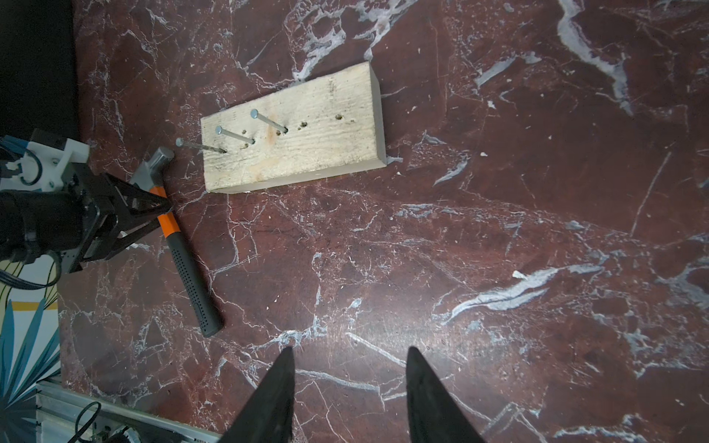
- What is the depth value of pixel column 512, row 289? (in centimeters) Round it. Tell me briefly.
- Approximately 21 centimeters.
- What is the depth value of pixel column 117, row 424? (in centimeters) Round it. Tell me briefly.
- Approximately 39 centimeters.
- What is the depth value of pixel column 179, row 356? (in centimeters) Round it. Tell me briefly.
- Approximately 36 centimeters.
